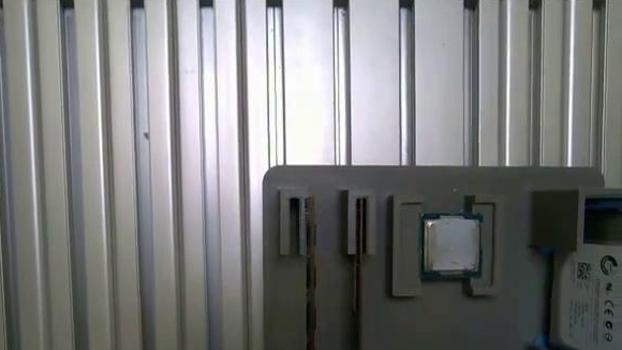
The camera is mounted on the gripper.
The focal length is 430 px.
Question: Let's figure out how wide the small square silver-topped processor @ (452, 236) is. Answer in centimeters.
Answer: ~3.2cm

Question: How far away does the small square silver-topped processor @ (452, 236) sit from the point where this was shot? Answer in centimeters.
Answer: ~23.7cm

